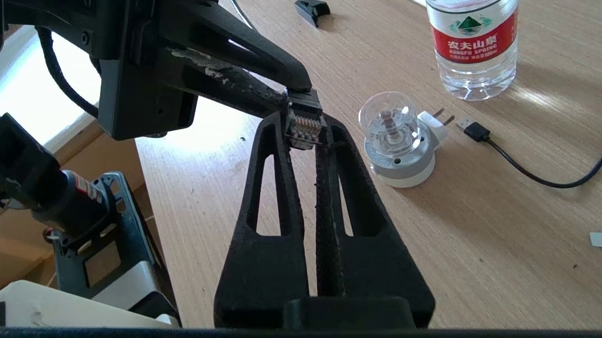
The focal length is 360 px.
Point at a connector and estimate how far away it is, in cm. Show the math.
Pixel: (477, 132)
Endpoints: (459, 120), (488, 139)
Size in pixels = sqrt((488 - 459)^2 + (139 - 120)^2) = 35 px
Real size ≈ 3.1 cm
Distance = focal length * real size / size in pixels = 360 * 3.1 / 35 = 31.9 cm
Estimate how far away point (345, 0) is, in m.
0.502
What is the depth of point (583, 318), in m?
0.240
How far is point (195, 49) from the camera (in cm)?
15.5
